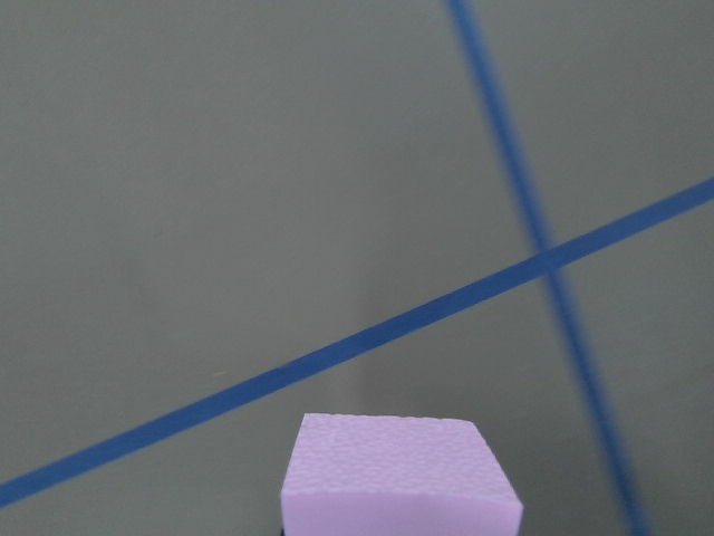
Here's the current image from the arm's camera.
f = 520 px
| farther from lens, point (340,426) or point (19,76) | point (19,76) |
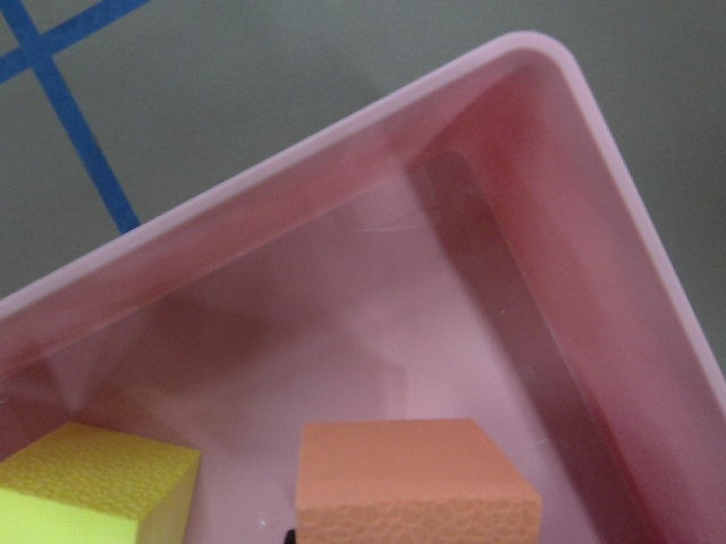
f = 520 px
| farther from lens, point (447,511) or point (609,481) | point (609,481) |
